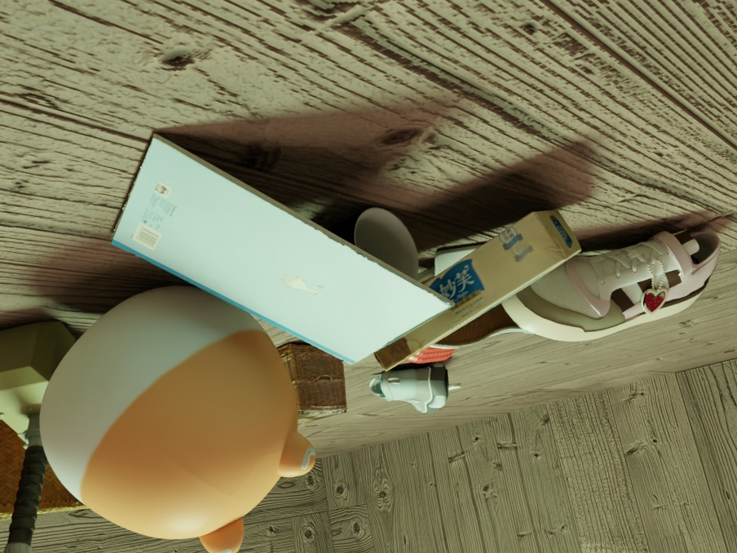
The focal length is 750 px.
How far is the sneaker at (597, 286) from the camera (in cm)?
90.9
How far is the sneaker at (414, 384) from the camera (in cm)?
162.8
